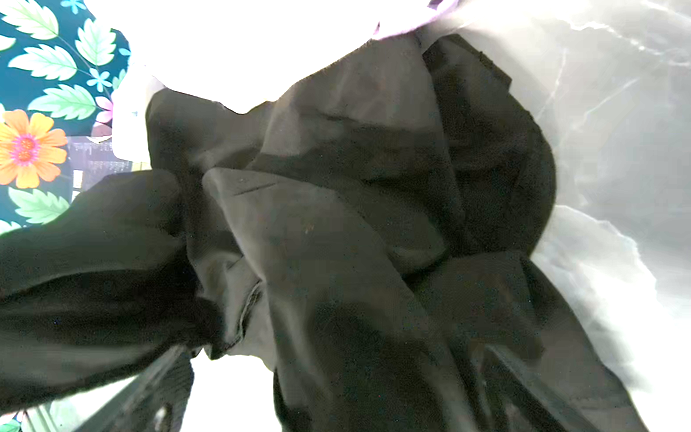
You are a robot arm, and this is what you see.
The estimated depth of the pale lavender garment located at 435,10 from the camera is 162 millimeters.
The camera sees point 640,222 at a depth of 148 millimeters.
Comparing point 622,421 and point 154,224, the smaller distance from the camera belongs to point 622,421.
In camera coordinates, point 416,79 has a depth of 165 millimeters.
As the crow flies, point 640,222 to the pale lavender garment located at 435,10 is 145 millimeters.
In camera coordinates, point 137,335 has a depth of 163 millimeters.
